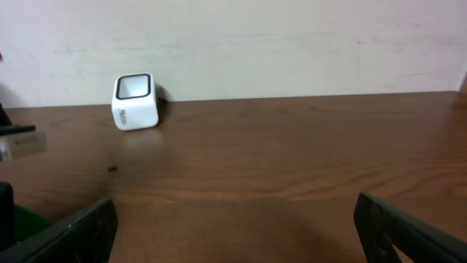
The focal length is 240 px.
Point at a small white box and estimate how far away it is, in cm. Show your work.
Location: (135, 99)
Edges: (112, 104), (156, 99)
Apparent size = √((156 - 112)² + (104 - 99)²) = 44 px
Physical size ≈ 8.7 cm
Distance = focal length · physical size / apparent size = 240 · 8.7 / 44 = 47.5 cm
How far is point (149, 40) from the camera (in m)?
0.538
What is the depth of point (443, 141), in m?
0.407
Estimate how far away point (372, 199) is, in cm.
8.6
